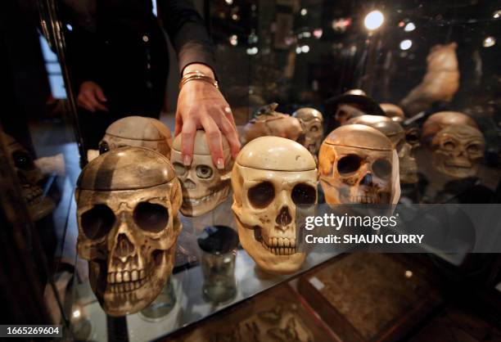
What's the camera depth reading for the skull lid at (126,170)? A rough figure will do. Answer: 37 cm.
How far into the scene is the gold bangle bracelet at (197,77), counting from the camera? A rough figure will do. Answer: 51 cm.
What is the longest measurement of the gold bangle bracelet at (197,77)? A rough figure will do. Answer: 6 cm.
